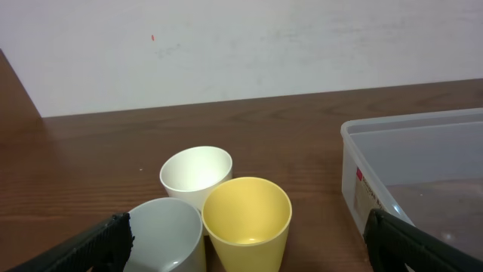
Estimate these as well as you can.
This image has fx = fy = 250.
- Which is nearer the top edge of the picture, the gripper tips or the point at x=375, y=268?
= the gripper tips
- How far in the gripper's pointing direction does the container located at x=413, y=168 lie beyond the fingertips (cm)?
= 20.1
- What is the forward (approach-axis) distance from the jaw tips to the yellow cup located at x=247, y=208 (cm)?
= 13.1
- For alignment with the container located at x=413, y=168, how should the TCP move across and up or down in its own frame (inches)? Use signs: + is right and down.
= (+8.7, +4.0)
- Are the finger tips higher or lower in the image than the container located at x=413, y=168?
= lower
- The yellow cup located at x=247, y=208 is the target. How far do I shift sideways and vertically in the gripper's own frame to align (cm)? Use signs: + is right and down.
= (+0.2, +10.6)
